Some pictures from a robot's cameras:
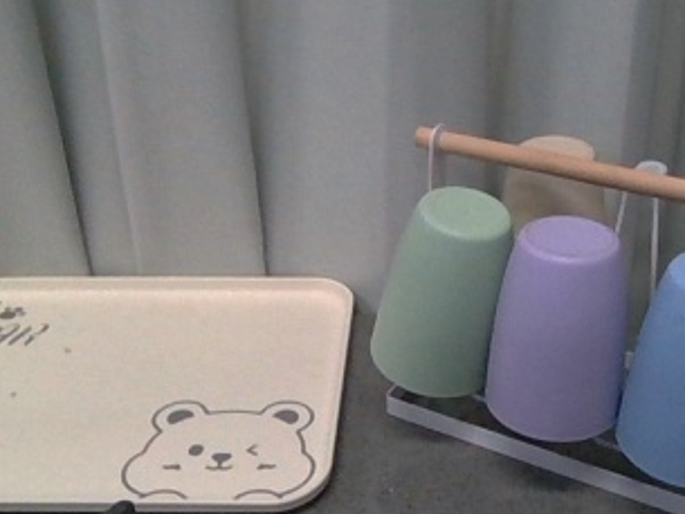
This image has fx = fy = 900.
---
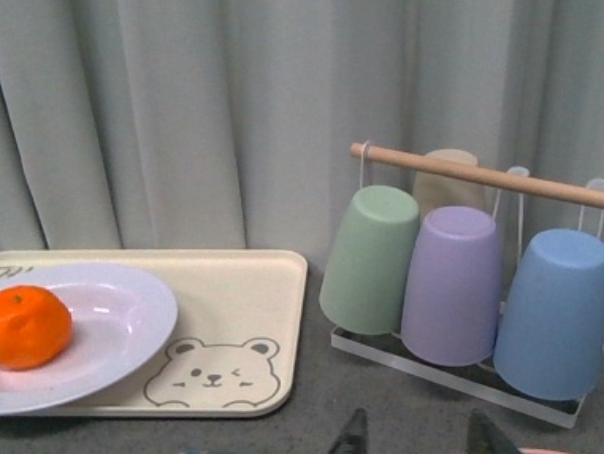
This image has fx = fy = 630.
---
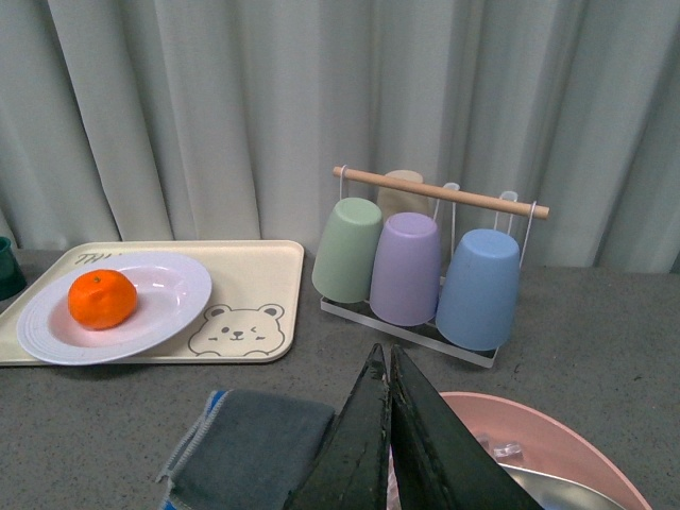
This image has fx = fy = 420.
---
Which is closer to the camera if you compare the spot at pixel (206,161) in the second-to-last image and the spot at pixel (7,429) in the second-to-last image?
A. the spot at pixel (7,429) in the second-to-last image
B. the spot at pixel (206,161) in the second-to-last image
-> A.
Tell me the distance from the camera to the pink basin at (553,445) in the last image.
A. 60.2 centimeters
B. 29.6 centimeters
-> B.
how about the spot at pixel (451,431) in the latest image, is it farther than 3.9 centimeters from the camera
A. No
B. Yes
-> B.
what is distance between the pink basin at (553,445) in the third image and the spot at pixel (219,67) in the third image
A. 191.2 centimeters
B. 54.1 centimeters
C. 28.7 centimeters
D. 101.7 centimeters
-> B.
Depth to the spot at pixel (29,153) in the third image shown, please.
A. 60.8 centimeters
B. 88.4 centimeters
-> A.
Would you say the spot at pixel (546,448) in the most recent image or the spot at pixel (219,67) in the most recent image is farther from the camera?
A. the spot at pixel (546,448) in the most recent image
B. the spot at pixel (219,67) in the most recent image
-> B.
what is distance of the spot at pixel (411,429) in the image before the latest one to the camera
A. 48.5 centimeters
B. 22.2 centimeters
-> A.
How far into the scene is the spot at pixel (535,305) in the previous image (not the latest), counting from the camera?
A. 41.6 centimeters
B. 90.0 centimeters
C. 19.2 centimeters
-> A.
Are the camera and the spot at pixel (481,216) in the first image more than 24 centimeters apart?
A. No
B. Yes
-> B.
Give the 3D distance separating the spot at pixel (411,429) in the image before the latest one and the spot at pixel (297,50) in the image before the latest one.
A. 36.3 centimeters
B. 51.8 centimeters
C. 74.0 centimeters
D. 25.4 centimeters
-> A.
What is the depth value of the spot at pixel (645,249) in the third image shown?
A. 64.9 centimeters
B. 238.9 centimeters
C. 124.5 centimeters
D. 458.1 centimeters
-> A.
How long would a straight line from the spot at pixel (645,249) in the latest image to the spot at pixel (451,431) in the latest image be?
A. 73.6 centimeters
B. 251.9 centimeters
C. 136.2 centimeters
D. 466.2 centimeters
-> A.
